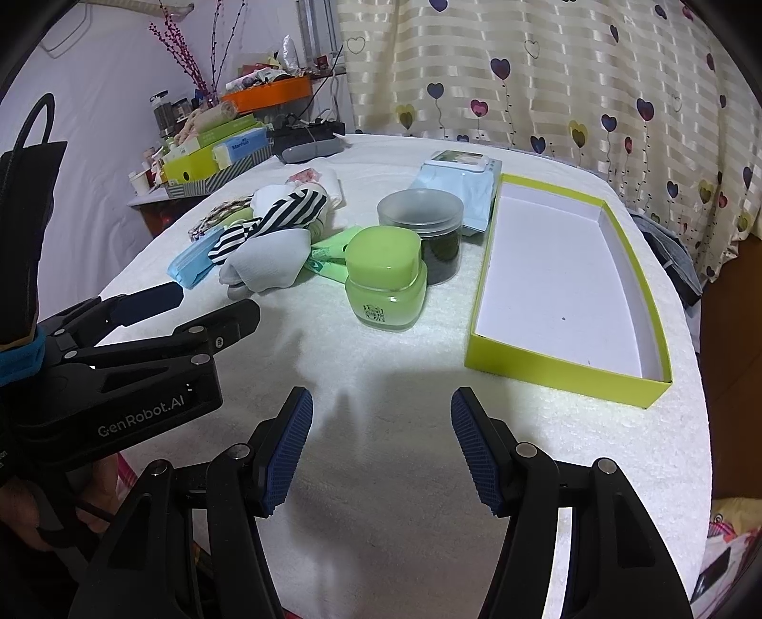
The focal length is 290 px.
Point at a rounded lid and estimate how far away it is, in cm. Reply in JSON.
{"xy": [386, 286], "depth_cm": 17.9}
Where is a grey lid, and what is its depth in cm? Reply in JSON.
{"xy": [422, 224], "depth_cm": 19.8}
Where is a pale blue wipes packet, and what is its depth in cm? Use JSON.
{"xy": [457, 176], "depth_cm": 25.0}
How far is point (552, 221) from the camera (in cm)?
29.5
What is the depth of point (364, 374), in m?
0.19
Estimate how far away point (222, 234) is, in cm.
28.3
